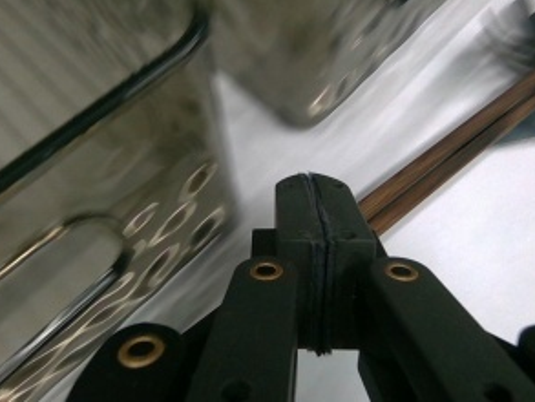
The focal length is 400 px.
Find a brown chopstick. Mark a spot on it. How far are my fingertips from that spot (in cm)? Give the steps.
Where the fingertips would meet: at (307, 209), depth ≈ 11.4 cm
Brown chopstick: at (411, 185), depth ≈ 13.3 cm
Ahead = object depth - fingertip depth = 13.3 - 11.4 = 1.9 cm
Right of the fingertips ≈ 3.7 cm
Down from the fingertips ≈ -0.7 cm
Distance = √(ahead² + right² + down²) = √(1.9² + 3.7² + (-0.7)²) = 4.2 cm
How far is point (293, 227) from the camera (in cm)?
7.6
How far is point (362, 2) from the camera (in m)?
0.102
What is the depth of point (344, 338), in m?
0.075
